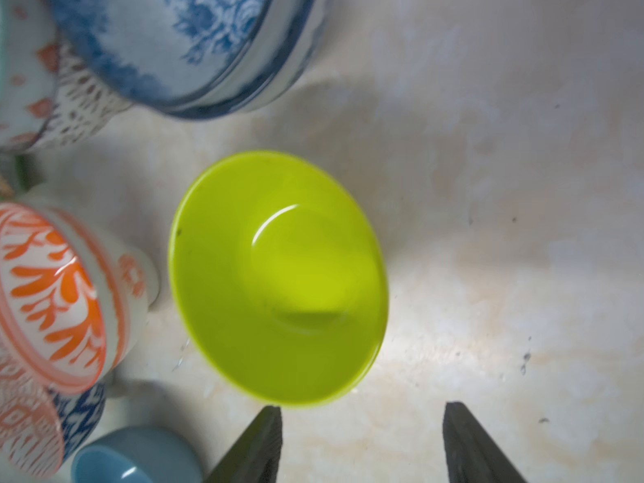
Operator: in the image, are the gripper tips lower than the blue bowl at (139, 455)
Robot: No.
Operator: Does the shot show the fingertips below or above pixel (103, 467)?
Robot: Above.
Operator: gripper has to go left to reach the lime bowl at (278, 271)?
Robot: Yes.
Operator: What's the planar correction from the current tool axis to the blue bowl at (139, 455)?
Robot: 163 millimetres left, 131 millimetres down.
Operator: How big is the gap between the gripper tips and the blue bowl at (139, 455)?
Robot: Around 216 millimetres.
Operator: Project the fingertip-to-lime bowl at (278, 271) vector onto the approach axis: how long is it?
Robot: Around 78 millimetres.
